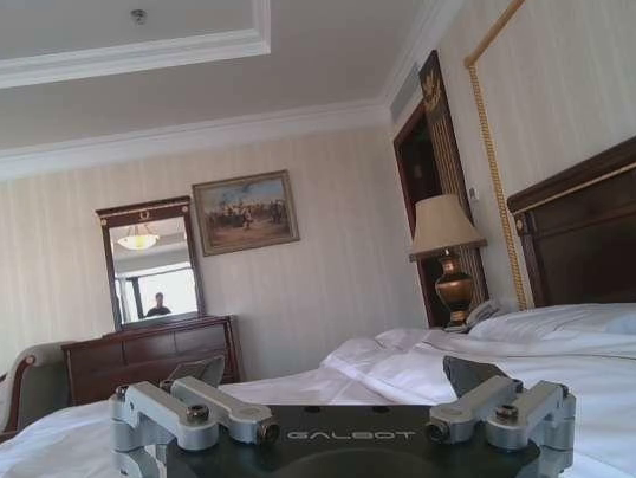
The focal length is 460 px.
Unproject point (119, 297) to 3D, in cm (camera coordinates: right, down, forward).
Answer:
(-156.1, 46.4, 360.3)

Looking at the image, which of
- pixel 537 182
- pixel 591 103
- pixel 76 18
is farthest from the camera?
pixel 76 18

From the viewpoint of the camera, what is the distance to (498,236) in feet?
8.061

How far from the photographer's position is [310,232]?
385.8 cm

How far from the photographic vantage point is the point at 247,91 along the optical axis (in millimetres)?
3492

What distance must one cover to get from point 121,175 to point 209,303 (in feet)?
4.208

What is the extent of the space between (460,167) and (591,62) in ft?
3.831

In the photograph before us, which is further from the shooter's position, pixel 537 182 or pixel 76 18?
pixel 76 18

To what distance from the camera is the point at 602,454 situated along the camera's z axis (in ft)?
1.432

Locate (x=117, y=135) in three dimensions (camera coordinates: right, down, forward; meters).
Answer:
(-1.639, -0.845, 3.791)

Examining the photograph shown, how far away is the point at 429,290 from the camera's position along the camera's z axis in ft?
12.219

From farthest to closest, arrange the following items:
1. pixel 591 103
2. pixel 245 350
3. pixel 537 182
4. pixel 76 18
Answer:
pixel 245 350 → pixel 76 18 → pixel 537 182 → pixel 591 103

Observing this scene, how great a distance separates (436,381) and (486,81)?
1956mm

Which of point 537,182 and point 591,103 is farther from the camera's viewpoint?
point 537,182

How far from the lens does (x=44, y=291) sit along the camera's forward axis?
11.810ft

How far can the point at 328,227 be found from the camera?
387.7 centimetres

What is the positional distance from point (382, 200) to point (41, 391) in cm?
290.3

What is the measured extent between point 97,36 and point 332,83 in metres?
1.665

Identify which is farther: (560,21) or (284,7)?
(284,7)

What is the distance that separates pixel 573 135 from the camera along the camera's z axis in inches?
70.05

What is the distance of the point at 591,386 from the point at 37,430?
60.70 inches

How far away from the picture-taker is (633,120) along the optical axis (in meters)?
1.501

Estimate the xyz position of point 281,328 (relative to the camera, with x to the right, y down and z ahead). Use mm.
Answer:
(-291, 724, 3715)
